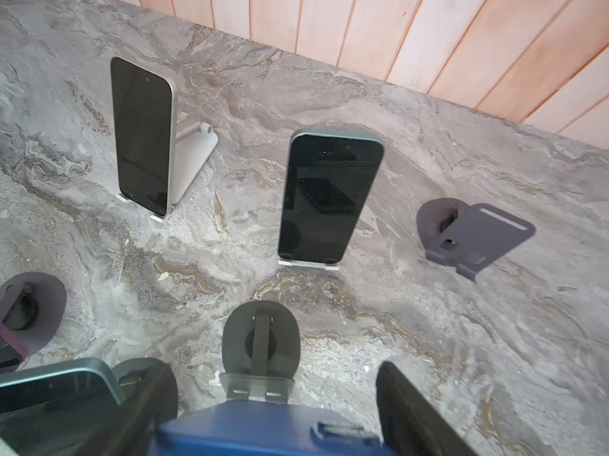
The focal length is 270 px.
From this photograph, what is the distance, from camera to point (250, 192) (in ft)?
1.124

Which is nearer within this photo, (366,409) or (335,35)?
(366,409)

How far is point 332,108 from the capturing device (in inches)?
15.92

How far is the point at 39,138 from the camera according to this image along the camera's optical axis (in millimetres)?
328

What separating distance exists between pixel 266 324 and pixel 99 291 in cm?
19.0

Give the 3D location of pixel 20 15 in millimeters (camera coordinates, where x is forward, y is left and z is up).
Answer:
(397, 482, 341)

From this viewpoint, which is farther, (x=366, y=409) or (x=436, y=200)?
(x=436, y=200)

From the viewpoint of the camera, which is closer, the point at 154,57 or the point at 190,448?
the point at 190,448

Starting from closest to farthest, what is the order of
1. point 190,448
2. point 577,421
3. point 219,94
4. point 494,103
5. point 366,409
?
point 190,448 < point 366,409 < point 577,421 < point 219,94 < point 494,103

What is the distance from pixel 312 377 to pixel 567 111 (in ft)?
1.534

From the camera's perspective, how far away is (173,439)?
0.220ft

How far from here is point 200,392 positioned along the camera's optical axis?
10.37 inches

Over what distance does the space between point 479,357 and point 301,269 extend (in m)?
0.207

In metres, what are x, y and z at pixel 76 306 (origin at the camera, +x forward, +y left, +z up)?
(0.271, 0.251, -0.081)

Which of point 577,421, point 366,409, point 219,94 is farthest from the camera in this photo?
point 219,94

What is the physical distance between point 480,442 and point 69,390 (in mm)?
353

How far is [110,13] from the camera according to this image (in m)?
0.419

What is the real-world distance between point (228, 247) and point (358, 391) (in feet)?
0.656

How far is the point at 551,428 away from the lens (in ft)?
0.992

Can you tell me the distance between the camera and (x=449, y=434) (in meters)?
0.071

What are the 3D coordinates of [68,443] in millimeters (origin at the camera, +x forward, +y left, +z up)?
(158, 151, -130)

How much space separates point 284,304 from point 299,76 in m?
0.322

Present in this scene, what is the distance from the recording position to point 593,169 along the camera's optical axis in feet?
1.384
